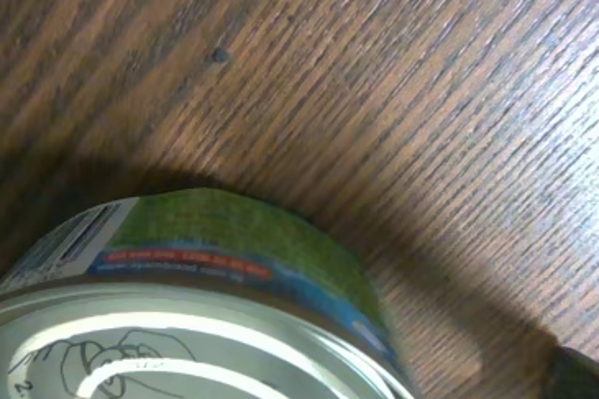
Guess how far the metal can is from the lens.

~2.5 inches

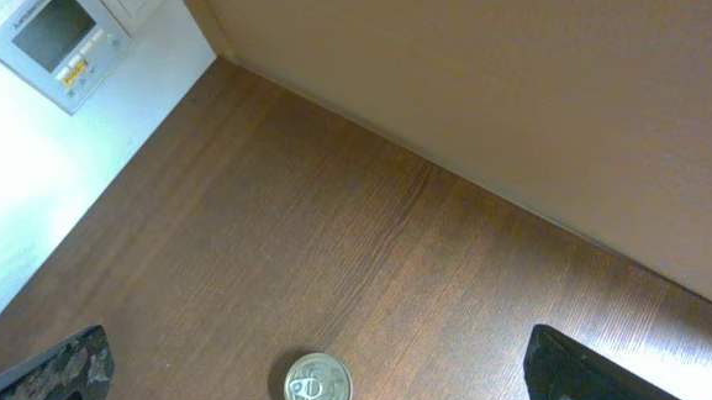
Guess how far the metal can is from the lens.

~17.5 inches

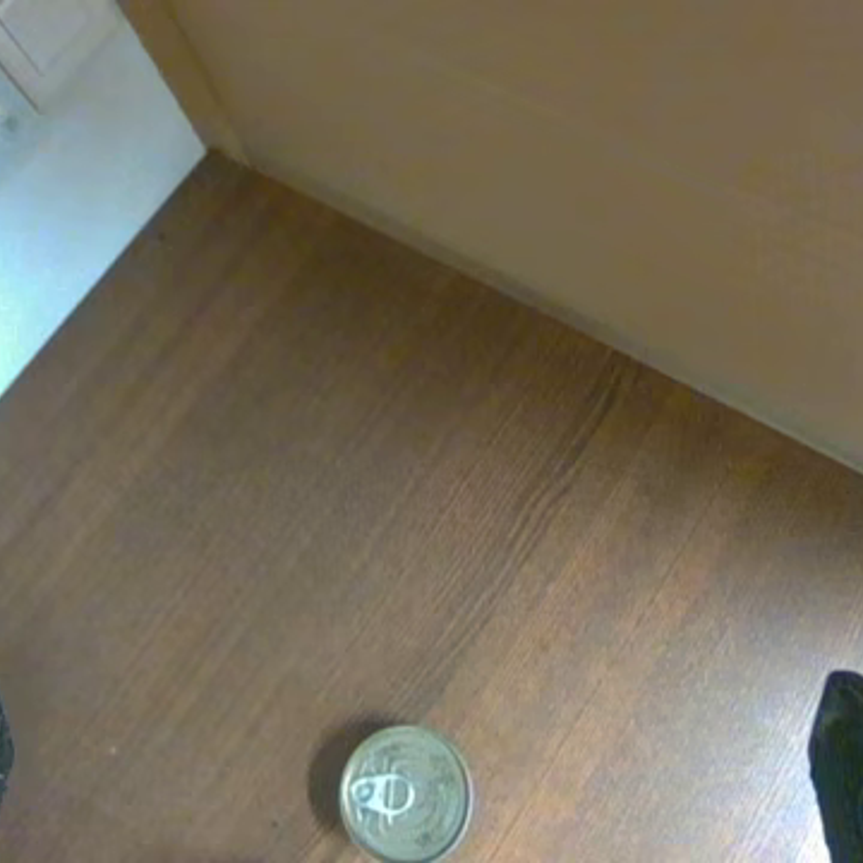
Guess how far the metal can is from the lens.

~17.5 inches

